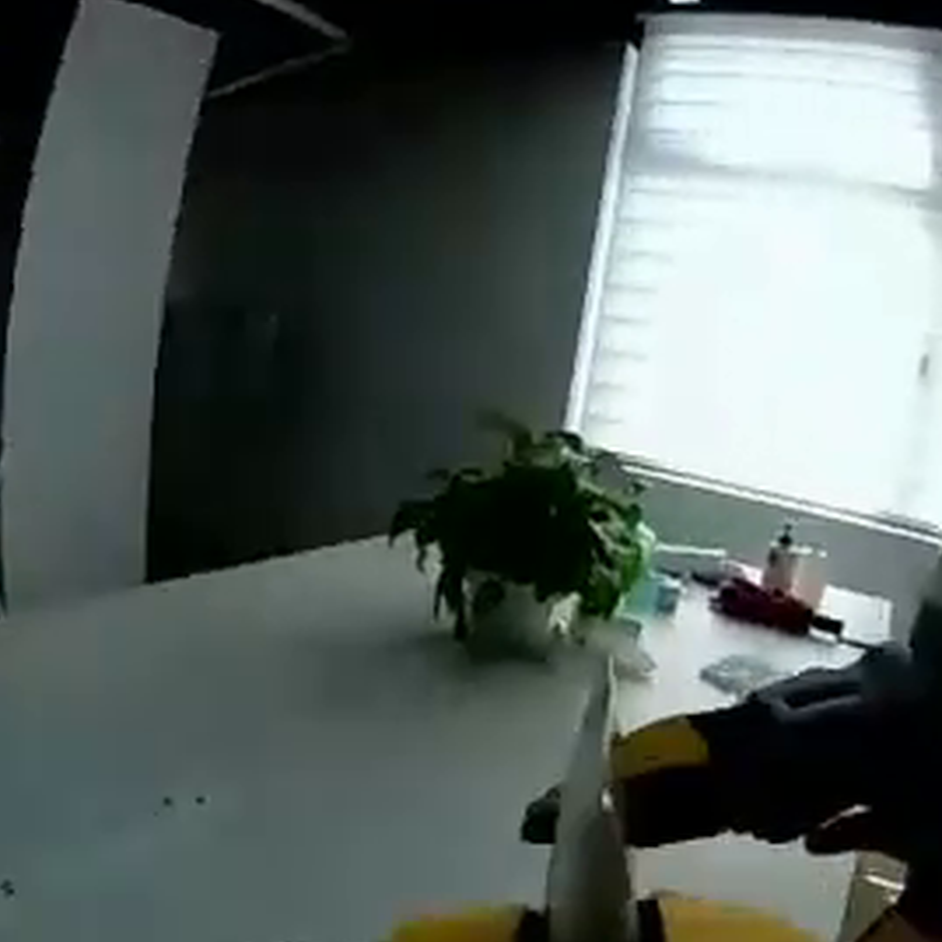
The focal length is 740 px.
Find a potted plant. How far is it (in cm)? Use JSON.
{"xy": [527, 530], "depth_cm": 110.0}
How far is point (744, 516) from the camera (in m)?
2.50
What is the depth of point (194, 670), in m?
0.91
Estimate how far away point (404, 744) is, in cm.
83.5
